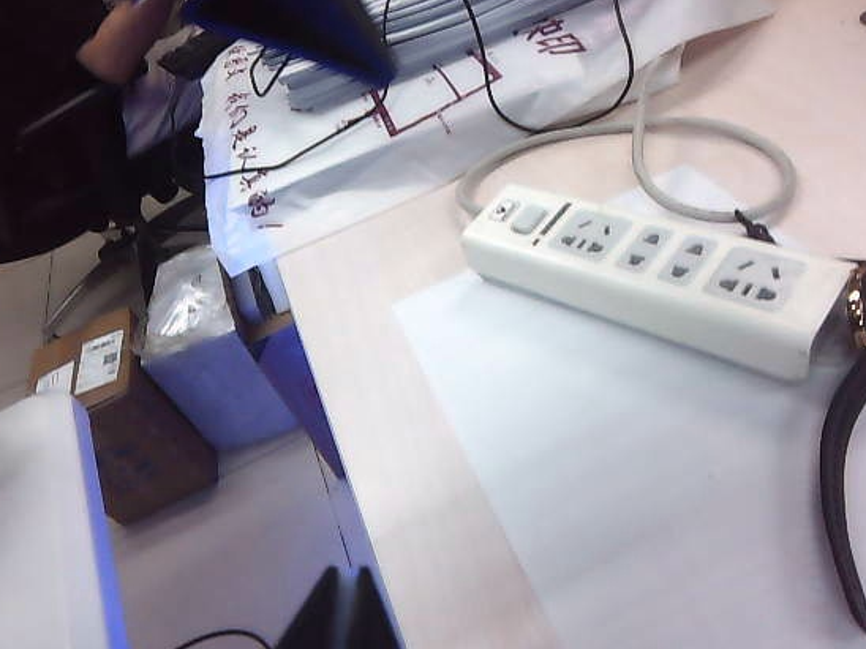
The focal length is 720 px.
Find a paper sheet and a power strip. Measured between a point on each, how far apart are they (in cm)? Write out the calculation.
Paper sheet: at (645, 468), depth: about 32.3 cm
Power strip: at (740, 299), depth: about 33.0 cm
Difference in the image plane: about 8.8 cm
Depth difference = 33.0 - 32.3 = 0.7 cm
Total distance = sqrt(difference in the image plane^2 + depth difference^2) = sqrt(8.8^2 + 0.7^2) = 8.8 cm
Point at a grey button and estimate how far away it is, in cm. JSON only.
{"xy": [528, 218], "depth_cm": 41.7}
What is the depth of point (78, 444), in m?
0.465
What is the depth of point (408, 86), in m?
0.593
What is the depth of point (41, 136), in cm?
138.6
